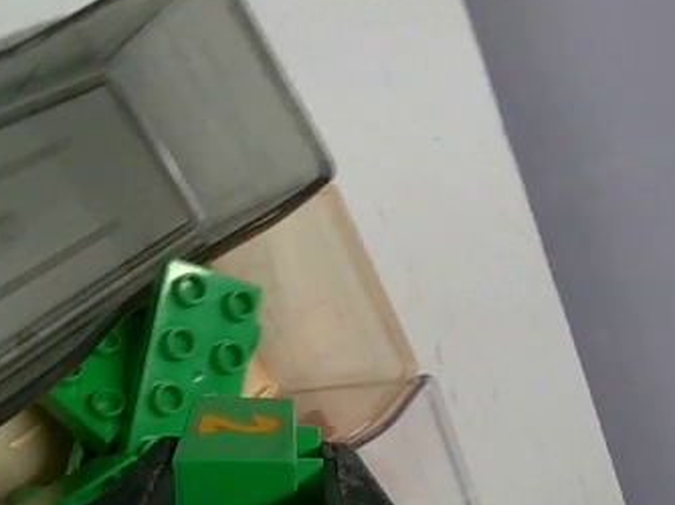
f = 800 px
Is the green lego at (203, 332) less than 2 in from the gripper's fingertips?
no
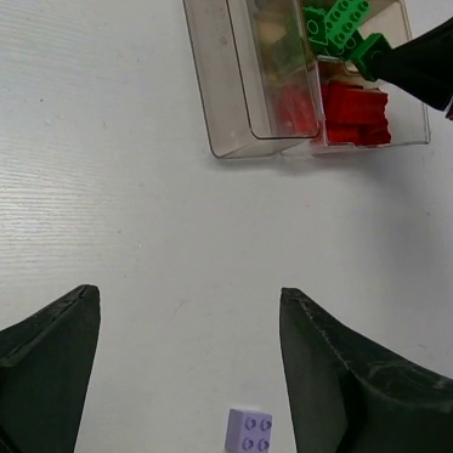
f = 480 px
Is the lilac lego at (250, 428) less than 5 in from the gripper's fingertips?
no
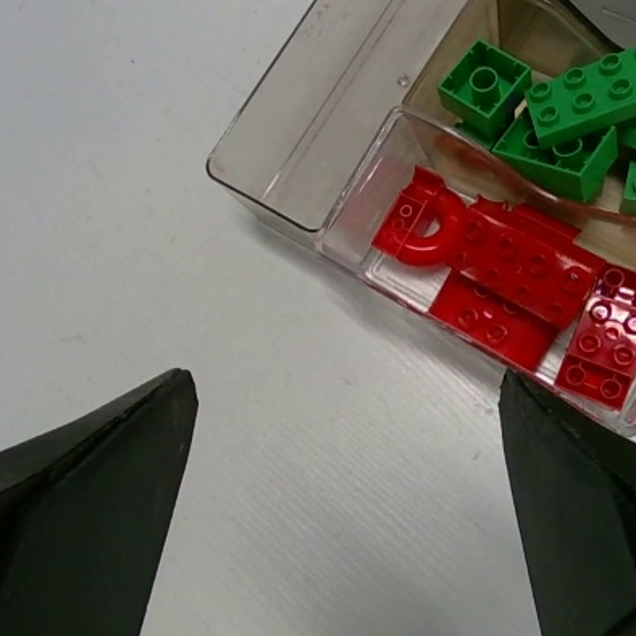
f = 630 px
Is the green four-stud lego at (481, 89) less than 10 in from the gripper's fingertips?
yes
